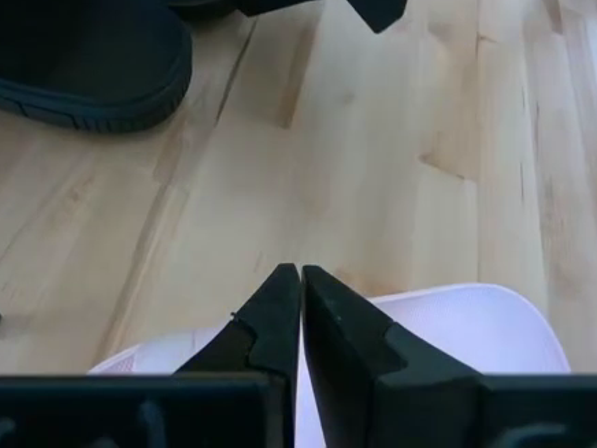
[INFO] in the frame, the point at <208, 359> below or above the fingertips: Below
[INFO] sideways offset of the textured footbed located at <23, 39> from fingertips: Left by 15.1 centimeters
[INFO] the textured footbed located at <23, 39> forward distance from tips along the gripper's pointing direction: 18.2 centimeters
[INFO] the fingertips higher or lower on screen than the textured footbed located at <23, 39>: Lower
